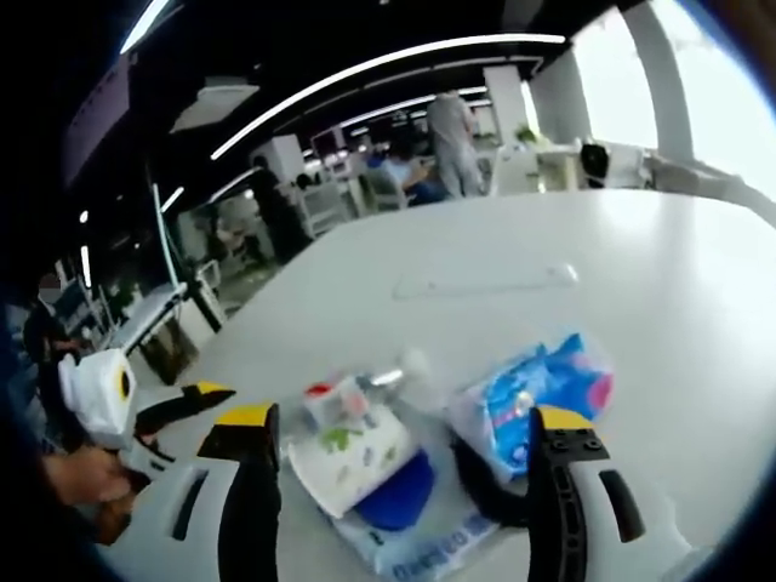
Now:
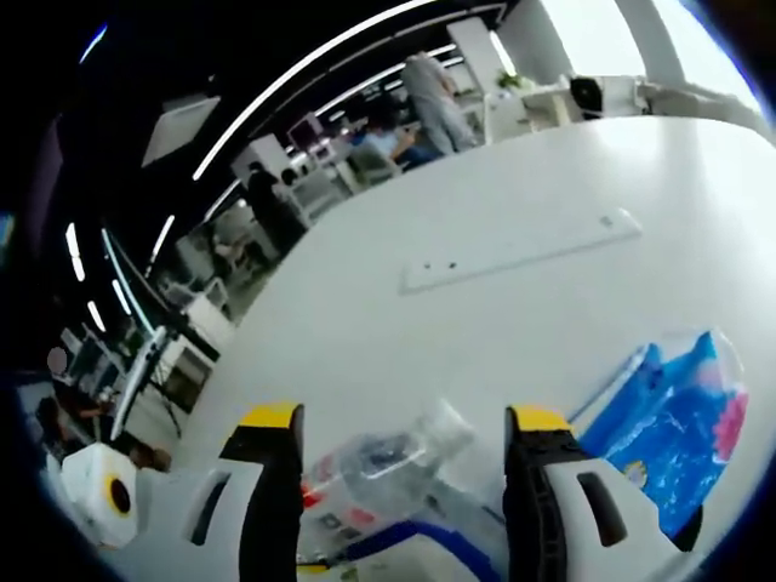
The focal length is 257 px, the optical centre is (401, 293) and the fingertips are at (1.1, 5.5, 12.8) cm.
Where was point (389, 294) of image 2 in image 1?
[382, 298]
